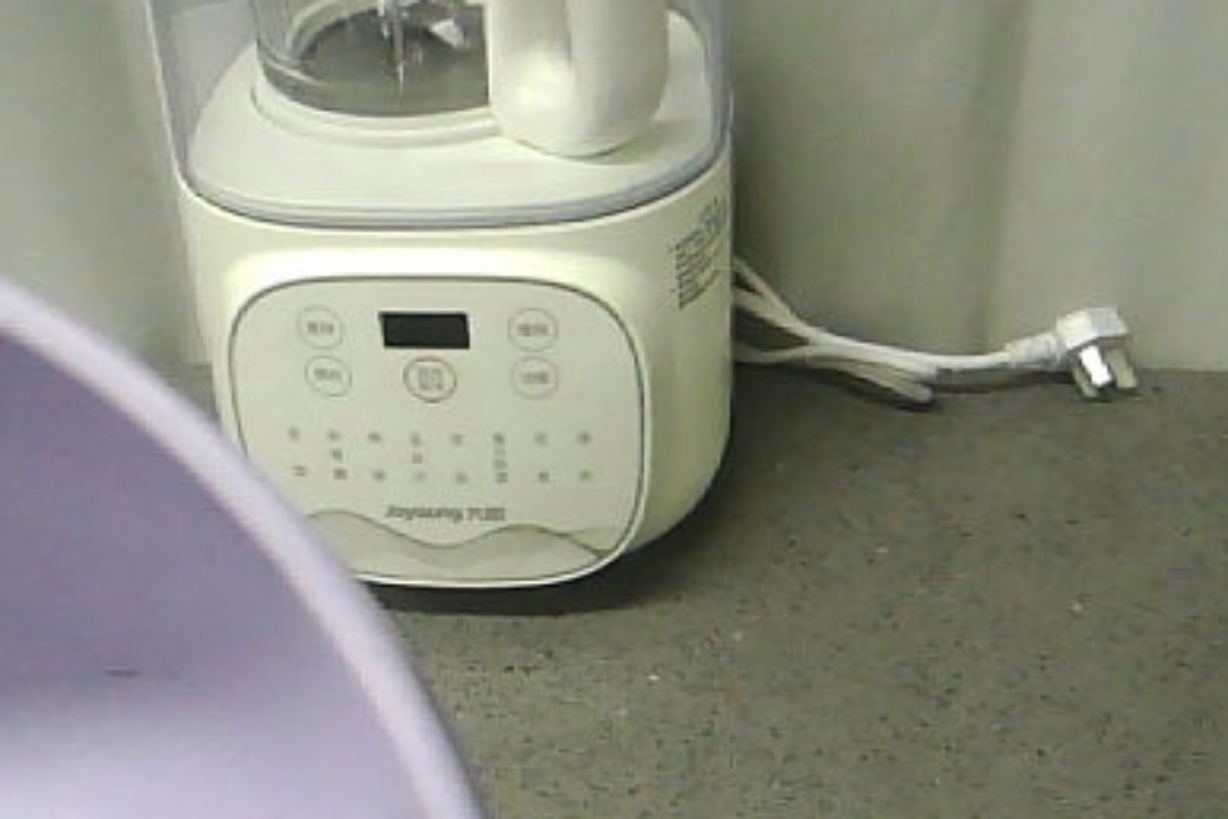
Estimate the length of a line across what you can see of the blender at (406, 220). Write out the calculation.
True span ~ 18.9 cm
Endpoints: (185, 220), (728, 220)
Span in the image = 728 - 185 = 543 px
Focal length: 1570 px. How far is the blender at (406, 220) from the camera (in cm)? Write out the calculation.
Distance from the camera = focal length * true span / span in the image = 1570 * 18.9 / 543 = 54.6 cm
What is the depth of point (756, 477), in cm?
66.8
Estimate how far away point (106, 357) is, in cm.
11.4
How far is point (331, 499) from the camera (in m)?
0.577
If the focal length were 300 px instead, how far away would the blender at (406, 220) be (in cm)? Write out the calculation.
Distance from the camera = focal length * true span / span in the image = 300 * 18.9 / 543 = 10.4 cm
